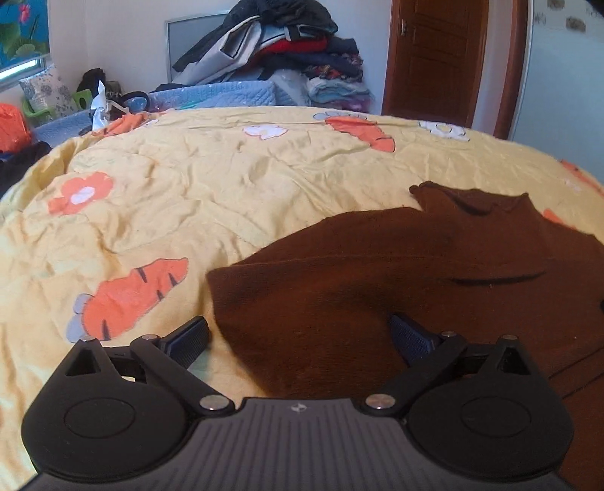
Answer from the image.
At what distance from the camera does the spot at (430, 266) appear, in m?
0.17
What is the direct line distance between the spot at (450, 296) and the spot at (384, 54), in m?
2.39
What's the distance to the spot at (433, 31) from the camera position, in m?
1.59
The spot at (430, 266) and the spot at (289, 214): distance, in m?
0.11
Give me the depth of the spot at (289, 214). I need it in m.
0.22
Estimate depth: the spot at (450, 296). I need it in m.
0.16
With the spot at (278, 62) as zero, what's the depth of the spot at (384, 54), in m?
0.33
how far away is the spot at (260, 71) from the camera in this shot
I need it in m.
1.49
